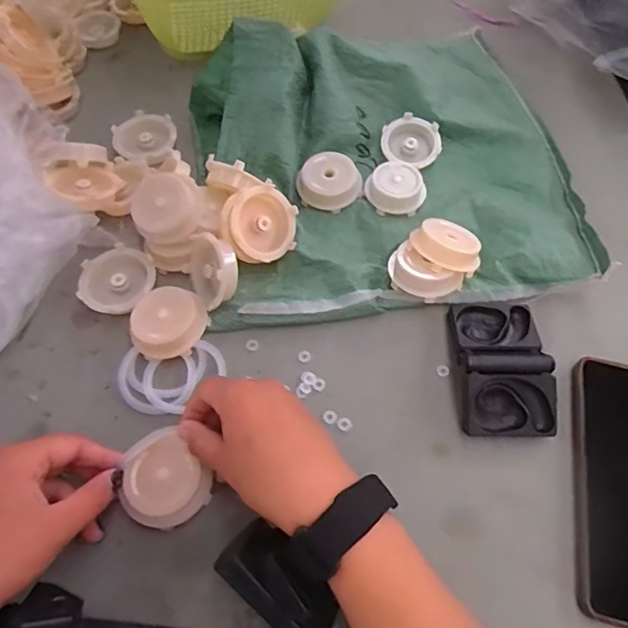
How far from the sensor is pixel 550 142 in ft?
1.488

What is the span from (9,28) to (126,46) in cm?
16.2

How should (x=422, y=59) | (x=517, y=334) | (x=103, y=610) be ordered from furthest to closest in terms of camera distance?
(x=422, y=59)
(x=517, y=334)
(x=103, y=610)

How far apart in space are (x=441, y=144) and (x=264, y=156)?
6.51 inches

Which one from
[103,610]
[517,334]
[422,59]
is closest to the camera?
[103,610]

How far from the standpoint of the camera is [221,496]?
1.116ft

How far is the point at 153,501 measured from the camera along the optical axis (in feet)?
1.062

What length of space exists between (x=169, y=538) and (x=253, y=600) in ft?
0.269

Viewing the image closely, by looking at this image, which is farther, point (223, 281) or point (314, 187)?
point (314, 187)

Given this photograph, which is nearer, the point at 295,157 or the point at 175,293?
the point at 175,293

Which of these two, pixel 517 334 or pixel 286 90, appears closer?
pixel 517 334

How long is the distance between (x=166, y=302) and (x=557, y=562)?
0.319 m

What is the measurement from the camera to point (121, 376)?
0.380 metres

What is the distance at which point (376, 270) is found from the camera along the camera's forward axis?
40.2 cm

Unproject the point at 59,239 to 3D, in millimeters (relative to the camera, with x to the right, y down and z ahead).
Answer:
(-187, -55, 369)

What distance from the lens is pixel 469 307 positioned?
15.40 inches

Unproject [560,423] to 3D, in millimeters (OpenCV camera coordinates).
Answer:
(175, 77, 357)

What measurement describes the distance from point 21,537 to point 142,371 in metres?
0.131

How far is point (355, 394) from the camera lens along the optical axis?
374 millimetres

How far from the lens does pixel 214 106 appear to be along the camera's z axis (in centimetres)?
49.1

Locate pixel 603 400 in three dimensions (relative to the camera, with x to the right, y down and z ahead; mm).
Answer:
(207, 61, 358)

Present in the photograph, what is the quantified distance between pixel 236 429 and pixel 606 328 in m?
0.295

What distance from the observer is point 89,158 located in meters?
0.444
